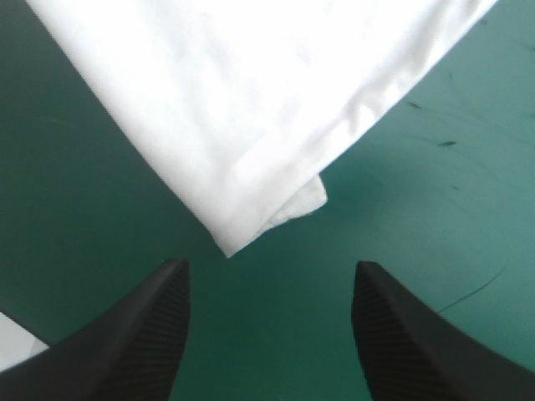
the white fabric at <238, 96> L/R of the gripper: left
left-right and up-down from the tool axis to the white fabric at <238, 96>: left 12 mm and up 49 mm
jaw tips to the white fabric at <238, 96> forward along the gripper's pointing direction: 47 mm
